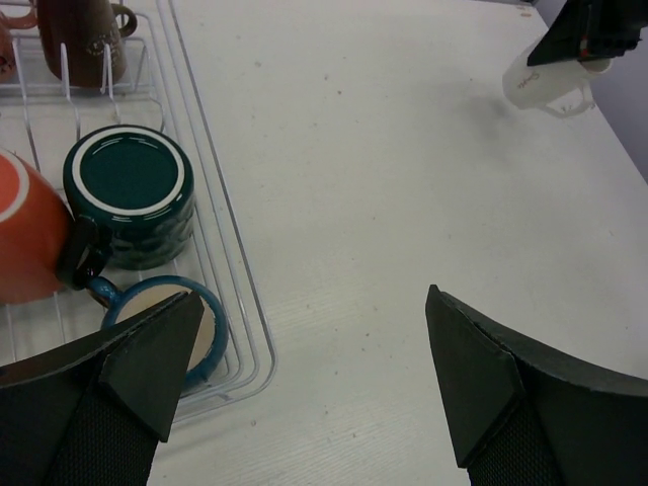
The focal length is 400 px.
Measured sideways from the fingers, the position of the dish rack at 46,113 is 25.9 cm to the left.
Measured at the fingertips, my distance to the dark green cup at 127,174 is 18.7 cm.
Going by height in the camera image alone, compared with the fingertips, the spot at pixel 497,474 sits lower.
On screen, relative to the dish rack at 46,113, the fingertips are lower.
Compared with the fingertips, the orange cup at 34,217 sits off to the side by 16.3 cm to the left.
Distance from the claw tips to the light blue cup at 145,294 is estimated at 15.9 cm.
